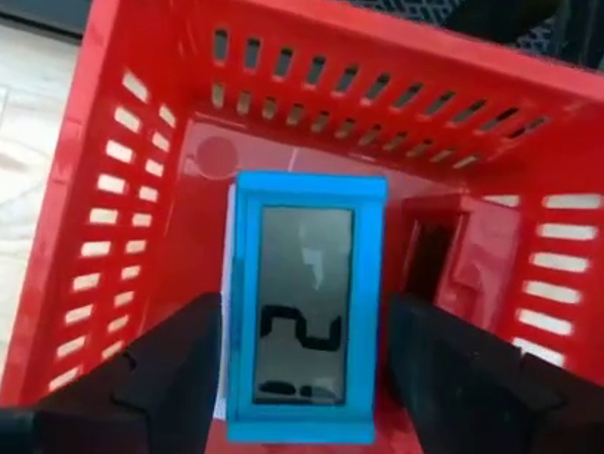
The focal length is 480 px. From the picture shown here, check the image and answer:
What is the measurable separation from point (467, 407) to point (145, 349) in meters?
0.050

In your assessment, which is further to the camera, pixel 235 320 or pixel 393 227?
pixel 393 227

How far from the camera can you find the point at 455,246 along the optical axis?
122mm

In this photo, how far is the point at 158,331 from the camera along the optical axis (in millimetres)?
80

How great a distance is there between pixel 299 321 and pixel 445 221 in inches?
2.02

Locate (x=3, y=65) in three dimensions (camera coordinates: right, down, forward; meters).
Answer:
(-0.090, -0.049, 0.136)

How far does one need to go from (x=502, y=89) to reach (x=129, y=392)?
9.0 centimetres

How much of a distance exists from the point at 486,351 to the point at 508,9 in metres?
0.115

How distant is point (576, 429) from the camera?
0.054 metres

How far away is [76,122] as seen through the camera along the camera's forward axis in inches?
3.28

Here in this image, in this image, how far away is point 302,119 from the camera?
5.34 inches

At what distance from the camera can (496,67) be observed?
3.76 inches

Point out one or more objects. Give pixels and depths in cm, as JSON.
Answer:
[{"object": "grey screen", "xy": [306, 308], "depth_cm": 10.4}, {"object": "red basket", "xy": [152, 182], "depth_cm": 12.6}]

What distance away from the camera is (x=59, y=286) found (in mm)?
88

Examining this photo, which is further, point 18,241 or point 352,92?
point 18,241

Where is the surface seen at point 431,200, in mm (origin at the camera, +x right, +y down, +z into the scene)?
(35, -7, 136)

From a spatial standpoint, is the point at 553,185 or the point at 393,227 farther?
the point at 393,227

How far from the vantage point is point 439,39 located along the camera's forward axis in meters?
0.095
